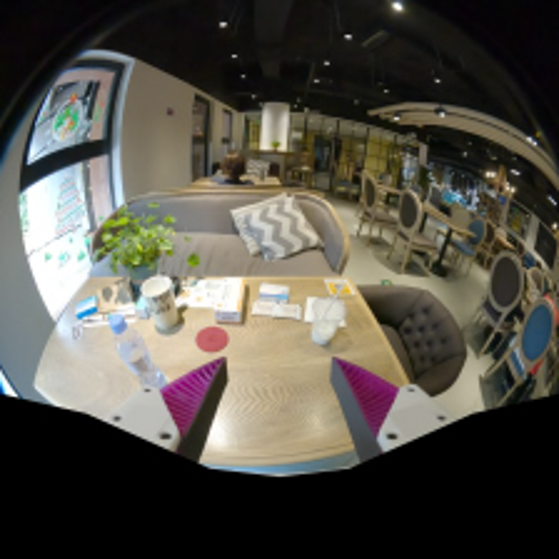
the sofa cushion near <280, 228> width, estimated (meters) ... 0.35
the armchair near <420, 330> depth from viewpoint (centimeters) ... 84
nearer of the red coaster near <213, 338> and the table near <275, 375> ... table
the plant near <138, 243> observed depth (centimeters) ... 56
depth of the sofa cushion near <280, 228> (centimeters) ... 138
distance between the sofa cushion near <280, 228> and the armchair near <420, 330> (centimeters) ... 101
